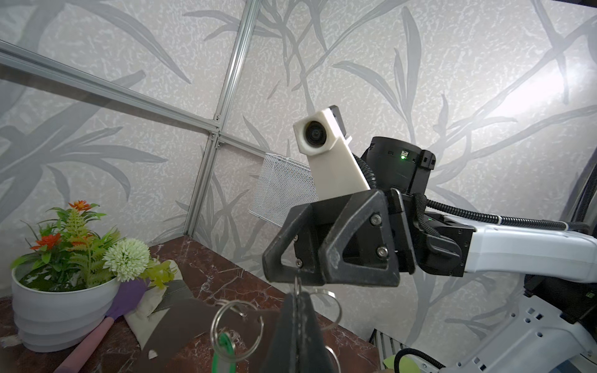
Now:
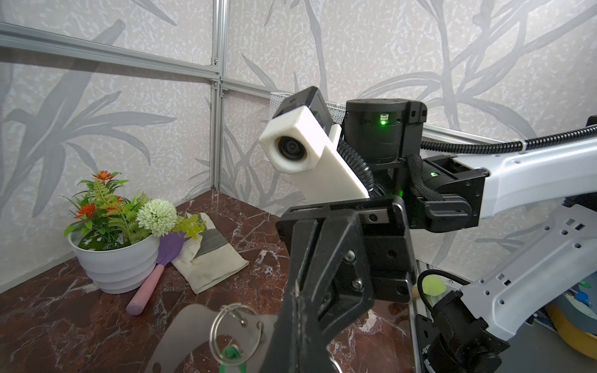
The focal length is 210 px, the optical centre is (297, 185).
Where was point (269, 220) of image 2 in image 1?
[242, 277]
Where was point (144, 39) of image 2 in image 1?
[159, 89]
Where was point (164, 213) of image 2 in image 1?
[137, 255]
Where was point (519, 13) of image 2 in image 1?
[465, 129]
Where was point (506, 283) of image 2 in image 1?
[482, 367]
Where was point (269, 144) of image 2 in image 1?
moved
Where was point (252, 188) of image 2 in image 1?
[228, 240]
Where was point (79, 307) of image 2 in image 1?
out of view
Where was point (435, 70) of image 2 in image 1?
hidden
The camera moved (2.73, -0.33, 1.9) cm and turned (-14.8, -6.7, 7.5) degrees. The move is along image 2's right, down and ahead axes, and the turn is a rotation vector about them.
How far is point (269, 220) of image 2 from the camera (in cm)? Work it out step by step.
Match in image 1: (242, 277)
Lens distortion: small, but non-square pixels can throw off triangulation
Depth by eye ≈ 70.2 cm
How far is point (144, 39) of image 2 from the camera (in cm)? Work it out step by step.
Match in image 1: (159, 89)
Lens distortion: small, but non-square pixels can throw off triangulation
Depth by eye ≈ 49.6 cm
